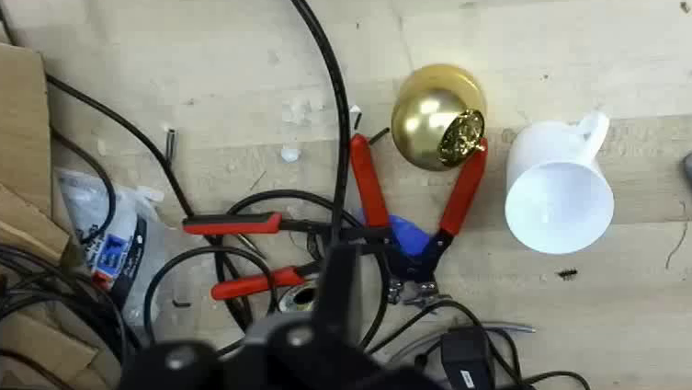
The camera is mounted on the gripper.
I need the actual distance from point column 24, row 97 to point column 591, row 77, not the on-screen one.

43.1 cm

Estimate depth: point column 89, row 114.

57.3 cm

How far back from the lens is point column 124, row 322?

61.1 cm

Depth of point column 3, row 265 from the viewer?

61.2 cm

